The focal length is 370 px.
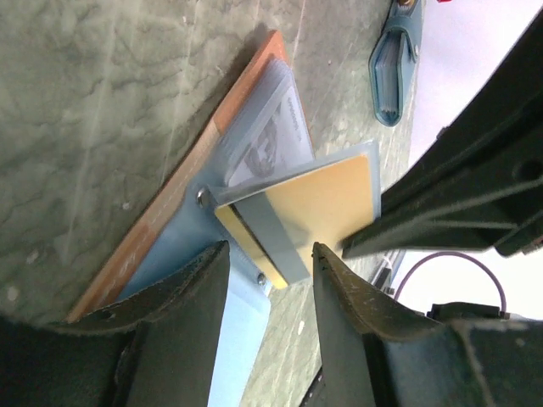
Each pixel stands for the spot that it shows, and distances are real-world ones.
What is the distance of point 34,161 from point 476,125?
0.149 m

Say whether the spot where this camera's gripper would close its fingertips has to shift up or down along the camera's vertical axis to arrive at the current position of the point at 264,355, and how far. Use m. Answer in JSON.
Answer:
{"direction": "down", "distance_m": 0.071}

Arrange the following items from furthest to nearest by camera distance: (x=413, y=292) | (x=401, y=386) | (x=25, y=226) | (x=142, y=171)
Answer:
1. (x=413, y=292)
2. (x=142, y=171)
3. (x=25, y=226)
4. (x=401, y=386)

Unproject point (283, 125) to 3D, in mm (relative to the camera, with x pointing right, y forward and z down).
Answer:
(6, 173, -36)

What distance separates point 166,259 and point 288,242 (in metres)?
0.050

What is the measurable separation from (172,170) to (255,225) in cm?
3.9

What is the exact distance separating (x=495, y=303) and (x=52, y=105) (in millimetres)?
756

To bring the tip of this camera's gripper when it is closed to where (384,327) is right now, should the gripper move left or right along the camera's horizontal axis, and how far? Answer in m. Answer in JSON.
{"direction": "right", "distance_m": 0.022}

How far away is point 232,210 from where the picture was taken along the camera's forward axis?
138mm

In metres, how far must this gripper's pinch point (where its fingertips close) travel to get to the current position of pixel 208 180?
0.037

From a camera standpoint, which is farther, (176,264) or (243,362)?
(243,362)

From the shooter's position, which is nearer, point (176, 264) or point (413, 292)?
point (176, 264)

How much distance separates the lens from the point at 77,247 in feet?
0.328

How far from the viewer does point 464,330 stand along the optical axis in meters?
0.032

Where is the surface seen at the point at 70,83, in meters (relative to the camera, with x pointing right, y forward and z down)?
(-0.050, 0.092, -0.030)

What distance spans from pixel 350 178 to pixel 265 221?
0.037m

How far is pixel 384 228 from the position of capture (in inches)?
6.11

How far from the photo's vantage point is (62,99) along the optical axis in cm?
9.0

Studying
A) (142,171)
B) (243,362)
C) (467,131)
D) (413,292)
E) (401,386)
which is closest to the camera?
(401,386)

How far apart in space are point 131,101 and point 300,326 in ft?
0.661

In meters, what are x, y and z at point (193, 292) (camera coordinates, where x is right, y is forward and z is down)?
(-0.019, 0.091, 0.022)

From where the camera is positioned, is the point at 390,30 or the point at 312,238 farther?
the point at 390,30

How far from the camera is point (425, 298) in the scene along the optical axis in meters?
0.718

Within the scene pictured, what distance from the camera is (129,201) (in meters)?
0.113

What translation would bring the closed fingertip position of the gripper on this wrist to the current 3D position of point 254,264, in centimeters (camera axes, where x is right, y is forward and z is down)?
(-0.7, 2.5, 1.0)

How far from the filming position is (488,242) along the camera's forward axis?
17.7 centimetres

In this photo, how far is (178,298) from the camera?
8.7 cm
